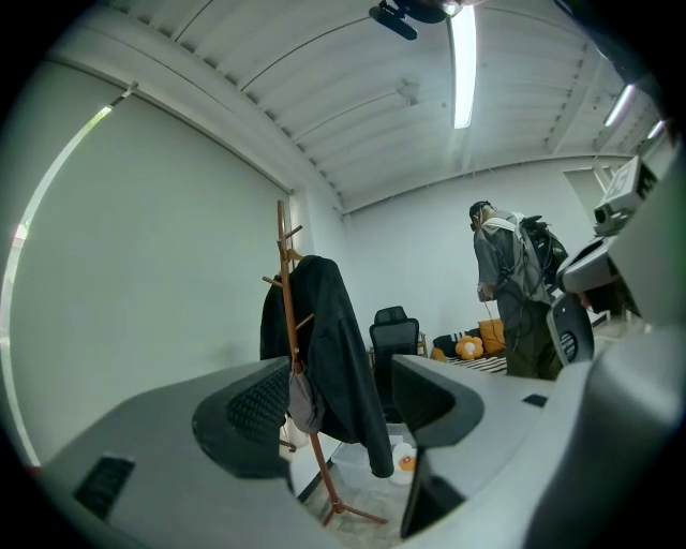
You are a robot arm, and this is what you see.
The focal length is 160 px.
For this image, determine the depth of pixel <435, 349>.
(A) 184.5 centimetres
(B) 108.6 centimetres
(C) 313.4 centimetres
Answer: A
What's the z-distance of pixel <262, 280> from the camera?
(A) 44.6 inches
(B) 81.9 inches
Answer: A
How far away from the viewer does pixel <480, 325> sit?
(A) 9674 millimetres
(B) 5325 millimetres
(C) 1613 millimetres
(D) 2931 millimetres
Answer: C
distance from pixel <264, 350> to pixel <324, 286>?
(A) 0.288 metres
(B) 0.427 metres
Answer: B
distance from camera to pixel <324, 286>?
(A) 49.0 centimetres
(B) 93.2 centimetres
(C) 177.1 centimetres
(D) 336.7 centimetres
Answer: A
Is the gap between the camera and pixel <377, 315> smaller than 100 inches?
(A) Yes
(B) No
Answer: A
